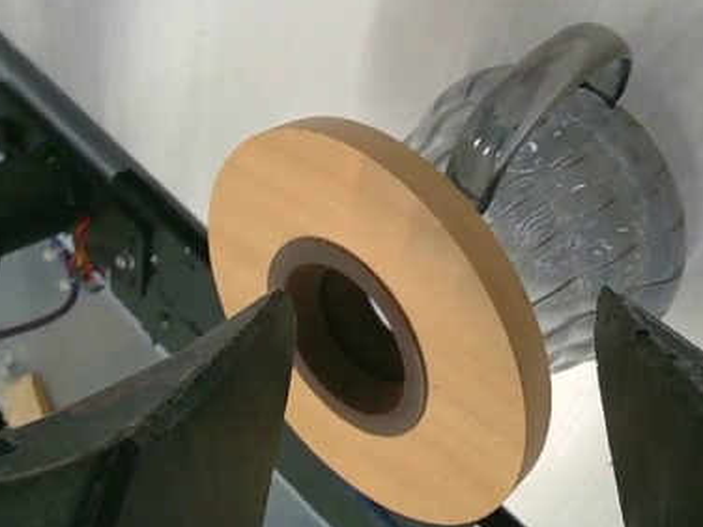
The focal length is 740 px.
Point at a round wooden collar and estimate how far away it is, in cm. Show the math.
Location: (419, 397)
Opposite edges: (278, 129), (494, 509)
Span in the image = √((494 - 278)² + (509 - 129)²) = 437 px
Actual span ≈ 11.2 cm
Depth = focal length · actual span / span in the image = 740 · 11.2 / 437 = 19.0 cm
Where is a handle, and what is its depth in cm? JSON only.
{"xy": [535, 81], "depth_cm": 18.6}
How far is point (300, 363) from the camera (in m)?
0.22
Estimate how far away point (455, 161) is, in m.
0.18
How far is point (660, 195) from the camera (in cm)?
23.0
